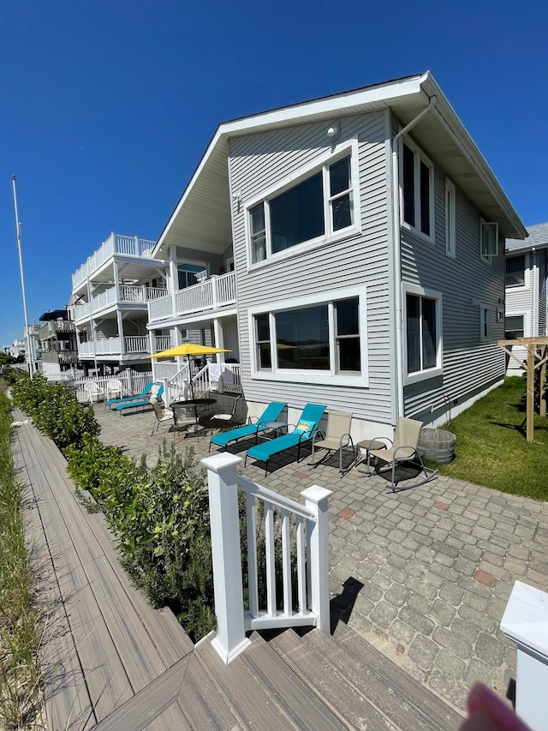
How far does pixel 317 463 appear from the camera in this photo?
6.45 metres

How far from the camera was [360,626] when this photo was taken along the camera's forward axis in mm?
2750

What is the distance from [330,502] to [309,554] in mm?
2518

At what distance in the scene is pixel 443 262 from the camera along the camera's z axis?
8.18 metres

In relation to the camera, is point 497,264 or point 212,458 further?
point 497,264

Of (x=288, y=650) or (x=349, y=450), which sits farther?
(x=349, y=450)

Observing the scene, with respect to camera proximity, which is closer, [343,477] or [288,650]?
[288,650]

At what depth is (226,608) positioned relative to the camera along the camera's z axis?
1.91 metres

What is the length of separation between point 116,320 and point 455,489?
25.1m

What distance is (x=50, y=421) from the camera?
6.76m

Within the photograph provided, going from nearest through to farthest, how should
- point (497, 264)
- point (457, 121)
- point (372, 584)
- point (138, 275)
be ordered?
1. point (372, 584)
2. point (457, 121)
3. point (497, 264)
4. point (138, 275)

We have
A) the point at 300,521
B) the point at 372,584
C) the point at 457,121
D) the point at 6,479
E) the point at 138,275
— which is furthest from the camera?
the point at 138,275

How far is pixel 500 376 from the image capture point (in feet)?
45.2

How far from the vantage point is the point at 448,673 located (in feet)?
7.68

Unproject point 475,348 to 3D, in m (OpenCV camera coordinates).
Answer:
(6.86, -0.58, 10.57)

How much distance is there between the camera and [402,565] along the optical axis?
3.45 meters

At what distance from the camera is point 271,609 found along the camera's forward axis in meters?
2.27

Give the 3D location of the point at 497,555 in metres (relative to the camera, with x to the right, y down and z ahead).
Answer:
(2.53, 2.16, 3.53)

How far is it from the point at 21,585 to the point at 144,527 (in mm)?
1076

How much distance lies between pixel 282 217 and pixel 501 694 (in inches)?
340

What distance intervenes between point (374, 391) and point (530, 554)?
135 inches

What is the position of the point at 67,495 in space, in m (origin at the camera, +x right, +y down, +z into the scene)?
(-2.98, 1.87, 4.47)

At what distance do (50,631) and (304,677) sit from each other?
182 cm
